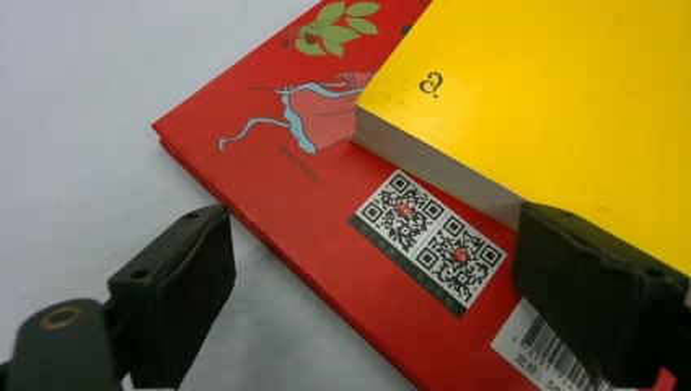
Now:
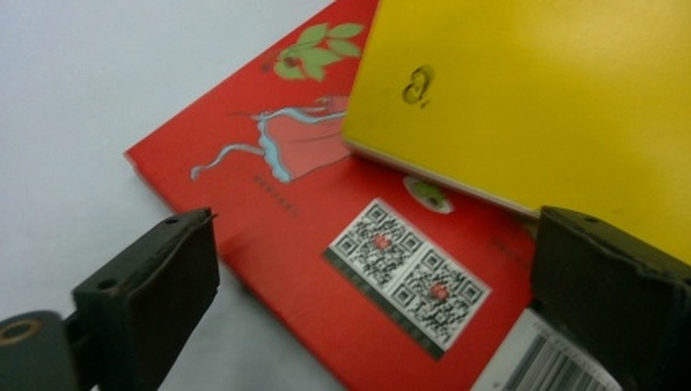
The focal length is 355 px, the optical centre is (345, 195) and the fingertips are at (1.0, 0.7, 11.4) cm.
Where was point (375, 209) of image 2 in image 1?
[398, 178]
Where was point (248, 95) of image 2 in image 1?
[271, 70]
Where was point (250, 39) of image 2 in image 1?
[267, 17]
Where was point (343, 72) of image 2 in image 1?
[361, 49]
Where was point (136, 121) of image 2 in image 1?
[159, 95]
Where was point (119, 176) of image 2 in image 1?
[148, 146]
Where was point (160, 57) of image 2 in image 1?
[178, 33]
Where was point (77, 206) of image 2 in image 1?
[106, 176]
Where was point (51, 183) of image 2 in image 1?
[79, 153]
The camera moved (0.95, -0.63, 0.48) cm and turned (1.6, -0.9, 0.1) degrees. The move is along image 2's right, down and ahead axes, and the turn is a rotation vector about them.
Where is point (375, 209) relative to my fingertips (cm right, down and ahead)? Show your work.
In image 1: (398, 178)
Lens distortion: small
Corrected for the turn = (398, 178) rotated by (-1.6, 0.9, -0.1) degrees = (404, 188)
Parallax in x = 404 − 375 = 29 px
Pixels from centre = 404 − 345 = 59 px
Depth = (focal length × move right − pixels from centre × move ahead) / parallax = (355 × 0.95 − 59 × 0.48) / 29 = (337.25 − 28.32) / 29 = 308.93 / 29 = 10.7 cm
Right of the camera = (x − centre x) × depth / focal length = (375 − 345) × 10.7 / 355 = 0.9 cm
Down from the camera = (y − centre y) × depth / focal length = (209 − 195) × 10.7 / 355 = 0.4 cm
From the fingertips = (right, down, depth) − fingertips = (0.9, 0.4, 10.7) − (1.0, 0.7, 11.4) = (-0.1, -0.3, -0.7) cm
Is that point where the fingertips would close? yes
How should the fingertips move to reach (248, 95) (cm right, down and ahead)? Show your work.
In image 1: (271, 70)
Lens distortion: small
Corrected for the turn = (271, 70) rotated by (-1.6, 0.9, -0.1) degrees = (277, 82)
Parallax in x = 277 − 248 = 29 px
Pixels from centre = 277 − 345 = -68 px
Depth = (focal length × move right − pixels from centre × move ahead) / parallax = (355 × 0.95 − (-68) × 0.48) / 29 = (337.25 − (-32.64)) / 29 = 369.89 / 29 = 12.8 cm
Right of the camera = (x − centre x) × depth / focal length = (248 − 345) × 12.8 / 355 = -3.5 cm
Down from the camera = (y − centre y) × depth / focal length = (95 − 195) × 12.8 / 355 = -3.6 cm
From the fingertips = (right, down, depth) − fingertips = (-3.5, -3.6, 12.8) − (1.0, 0.7, 11.4) = (-4.5, -4.3, 1.4) cm
Is that point where the fingertips would close? no
